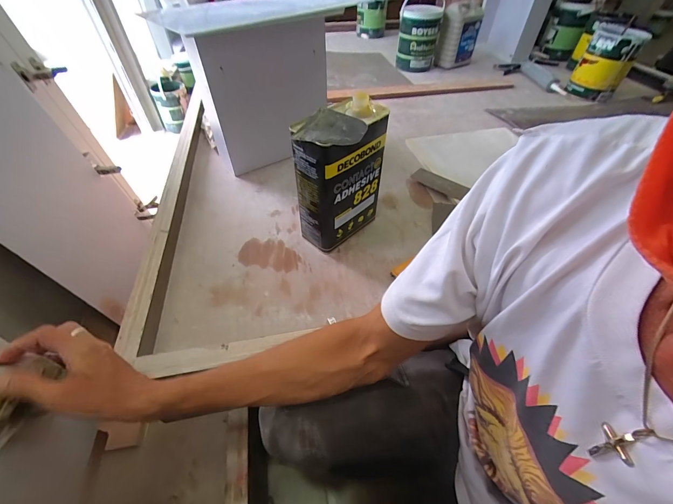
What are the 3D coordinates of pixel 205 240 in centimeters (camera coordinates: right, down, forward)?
(-28.2, -2.4, 64.8)

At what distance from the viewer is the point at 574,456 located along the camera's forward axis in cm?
18.8

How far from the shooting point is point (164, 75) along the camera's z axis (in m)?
1.647

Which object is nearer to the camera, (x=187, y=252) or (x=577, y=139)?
(x=577, y=139)

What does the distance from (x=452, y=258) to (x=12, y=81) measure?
1008 millimetres

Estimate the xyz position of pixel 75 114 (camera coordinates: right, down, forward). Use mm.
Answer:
(-761, -400, 877)

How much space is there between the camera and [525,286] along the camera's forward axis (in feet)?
0.692

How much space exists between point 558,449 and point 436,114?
1114 millimetres

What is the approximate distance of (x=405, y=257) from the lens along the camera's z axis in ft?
1.975

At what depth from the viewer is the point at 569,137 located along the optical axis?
0.669 ft

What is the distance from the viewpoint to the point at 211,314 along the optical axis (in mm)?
525

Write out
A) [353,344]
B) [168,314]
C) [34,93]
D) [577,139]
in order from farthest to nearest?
[34,93]
[168,314]
[353,344]
[577,139]

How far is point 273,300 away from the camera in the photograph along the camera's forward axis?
0.539 metres

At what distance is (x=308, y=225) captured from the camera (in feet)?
1.948

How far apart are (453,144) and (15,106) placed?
1.097m

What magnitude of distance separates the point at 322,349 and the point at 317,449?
0.116 meters

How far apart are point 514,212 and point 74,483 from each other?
0.582 meters

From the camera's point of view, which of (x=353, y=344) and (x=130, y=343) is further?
(x=130, y=343)

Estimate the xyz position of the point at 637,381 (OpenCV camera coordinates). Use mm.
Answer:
(153, 66, 154)

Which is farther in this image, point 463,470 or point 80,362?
point 463,470

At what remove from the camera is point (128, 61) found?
1.461 metres

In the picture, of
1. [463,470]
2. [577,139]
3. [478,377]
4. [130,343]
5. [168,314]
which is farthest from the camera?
[168,314]

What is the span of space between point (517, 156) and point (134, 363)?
519 millimetres
